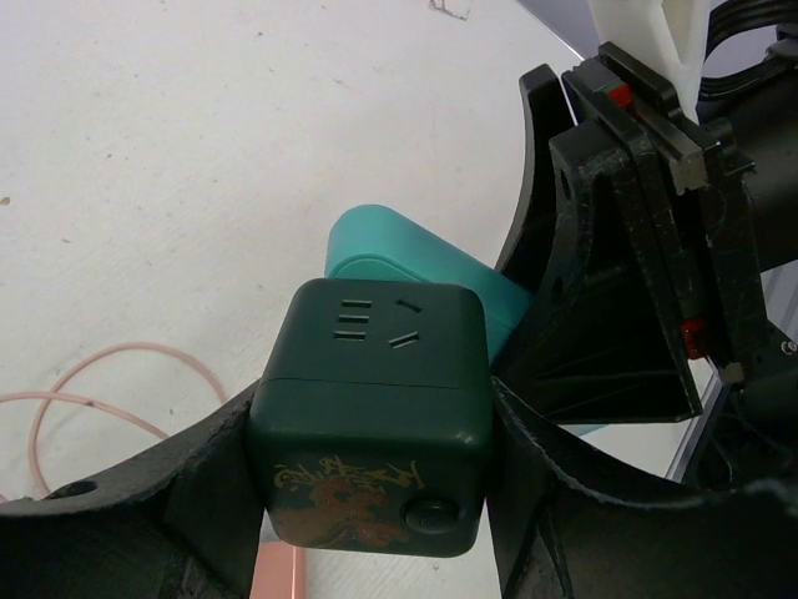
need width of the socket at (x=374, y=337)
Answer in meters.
approximately 0.053 m
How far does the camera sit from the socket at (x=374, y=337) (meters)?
approximately 0.122 m
